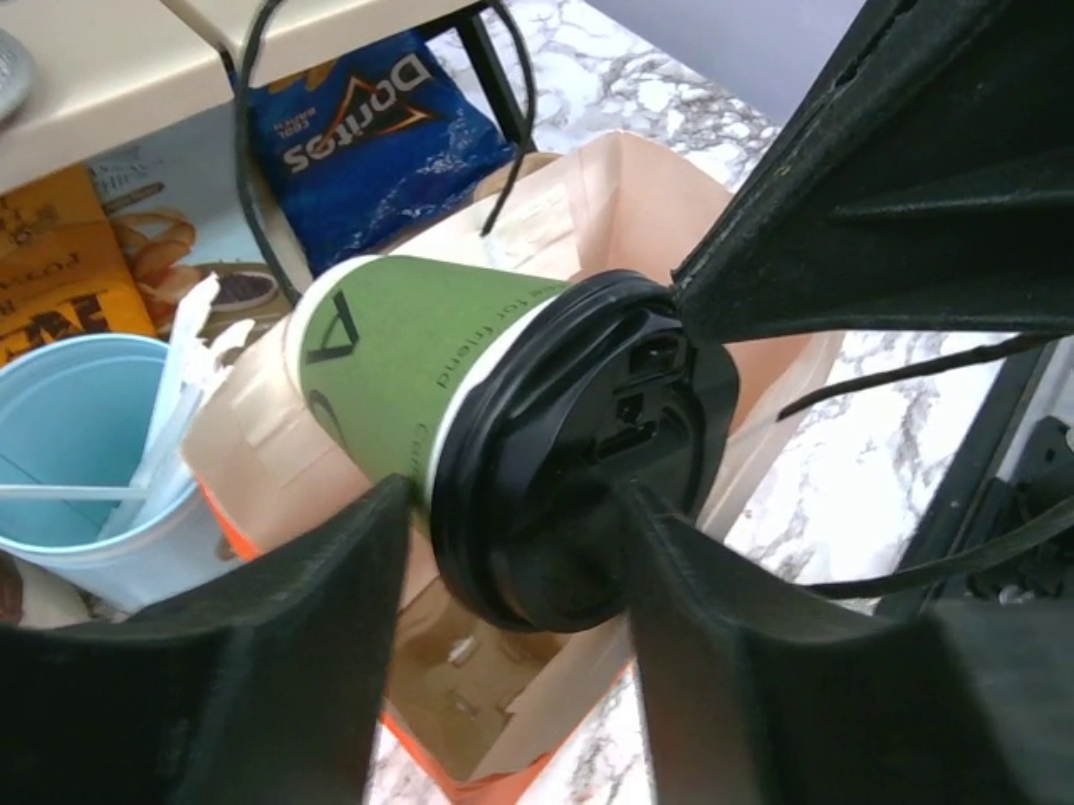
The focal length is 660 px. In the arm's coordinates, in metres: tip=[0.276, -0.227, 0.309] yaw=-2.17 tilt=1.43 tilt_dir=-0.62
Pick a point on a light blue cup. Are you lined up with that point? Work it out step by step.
Light blue cup: pixel (76, 398)
Going straight down, the gripper lands at: (513, 493)
Gap right in the picture ≈ -0.201 m
Gap up in the picture ≈ 0.111 m
Picture right, in the arm's axes = (cos(yaw), sin(yaw)) = (cos(-2.17), sin(-2.17)) = (-0.564, -0.826)
Picture up, in the arm's axes = (-sin(yaw), cos(yaw)) = (0.826, -0.564)
Move = gap right × picture right + gap up × picture up = -0.201 × (-0.564, -0.826) + 0.111 × (0.826, -0.564) = (0.205, 0.103) m
New position = tip + move = (0.276, -0.227) + (0.205, 0.103) = (0.481, -0.124) m
Distance to move = √(0.205² + 0.103²) = 0.229 m
Lined up (within 0.02 m)? 0.229 ≥ 0.02, so no
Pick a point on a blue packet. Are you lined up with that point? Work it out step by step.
Blue packet: pixel (371, 143)
Going straight down, the gripper lands at: (513, 493)
Gap right in the picture ≈ -0.095 m
Gap up in the picture ≈ 0.371 m
Picture right, in the arm's axes = (cos(yaw), sin(yaw)) = (cos(-2.17), sin(-2.17)) = (-0.564, -0.826)
Picture up, in the arm's axes = (-sin(yaw), cos(yaw)) = (0.826, -0.564)
Move = gap right × picture right + gap up × picture up = -0.095 × (-0.564, -0.826) + 0.371 × (0.826, -0.564) = (0.360, -0.131) m
New position = tip + move = (0.276, -0.227) + (0.360, -0.131) = (0.636, -0.358) m
Distance to move = √(0.360² + (-0.131)²) = 0.383 m
Lined up (within 0.02 m)? 0.383 ≥ 0.02, so no
